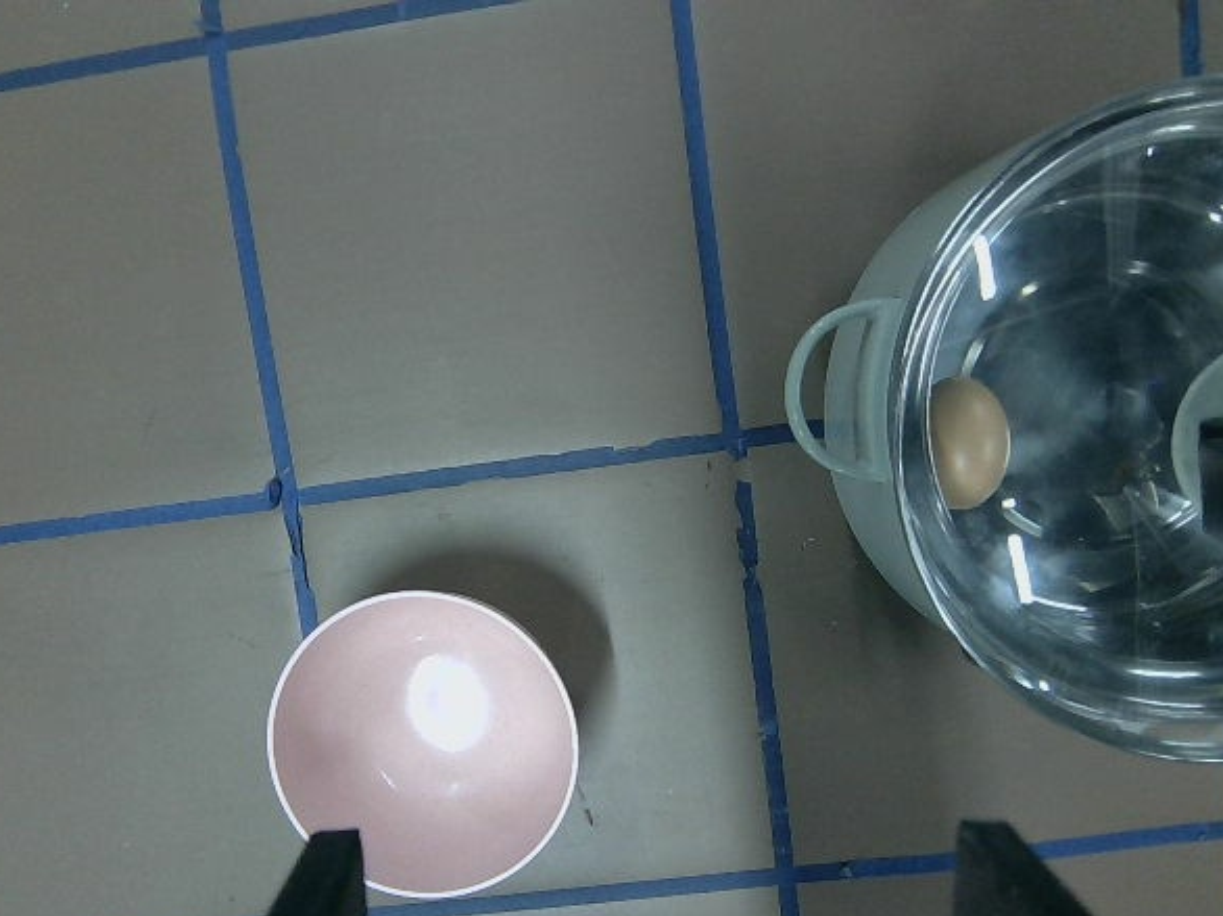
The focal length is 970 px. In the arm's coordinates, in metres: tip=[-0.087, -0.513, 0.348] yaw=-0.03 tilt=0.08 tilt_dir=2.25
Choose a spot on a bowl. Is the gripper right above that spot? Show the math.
Bowl: at (420, 725)
Going straight down, the gripper lands at: (643, 578)
Error right in the picture ≈ -0.122 m
Error up in the picture ≈ -0.077 m
Picture right, in the arm's axes = (cos(yaw), sin(yaw)) = (cos(-0.03), sin(-0.03)) = (1.000, -0.030)
Picture up, in the arm's axes = (-sin(yaw), cos(yaw)) = (0.030, 1.000)
Move = error right · picture right + error up · picture up = -0.122 · (1.000, -0.030) + (-0.077) · (0.030, 1.000) = (-0.124, -0.073) m
Target = tip + move = (-0.087, -0.513) + (-0.124, -0.073) = (-0.211, -0.586) m
Length of the move = √((-0.124)² + (-0.073)²) = 0.144 m
Lined up (within 0.02 m)? 0.144 ≥ 0.02, so no
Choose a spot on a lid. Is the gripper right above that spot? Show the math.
Lid: at (1065, 376)
Going straight down, the gripper lands at: (643, 578)
Error right in the picture ≈ 0.200 m
Error up in the picture ≈ 0.098 m
Picture right, in the arm's axes = (cos(yaw), sin(yaw)) = (cos(-0.03), sin(-0.03)) = (1.000, -0.030)
Picture up, in the arm's axes = (-sin(yaw), cos(yaw)) = (0.030, 1.000)
Move = error right · picture right + error up · picture up = 0.200 · (1.000, -0.030) + 0.098 · (0.030, 1.000) = (0.203, 0.092) m
Target = tip + move = (-0.087, -0.513) + (0.203, 0.092) = (0.116, -0.421) m
Length of the move = √(0.203² + 0.092²) = 0.223 m
Lined up (within 0.02 m)? 0.223 ≥ 0.02, so no
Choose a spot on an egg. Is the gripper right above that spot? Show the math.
Egg: at (969, 422)
Going straight down, the gripper lands at: (643, 578)
Error right in the picture ≈ 0.142 m
Error up in the picture ≈ 0.076 m
Picture right, in the arm's axes = (cos(yaw), sin(yaw)) = (cos(-0.03), sin(-0.03)) = (1.000, -0.030)
Picture up, in the arm's axes = (-sin(yaw), cos(yaw)) = (0.030, 1.000)
Move = error right · picture right + error up · picture up = 0.142 · (1.000, -0.030) + 0.076 · (0.030, 1.000) = (0.144, 0.072) m
Target = tip + move = (-0.087, -0.513) + (0.144, 0.072) = (0.057, -0.441) m
Length of the move = √(0.144² + 0.072²) = 0.161 m
Lined up (within 0.02 m)? 0.161 ≥ 0.02, so no
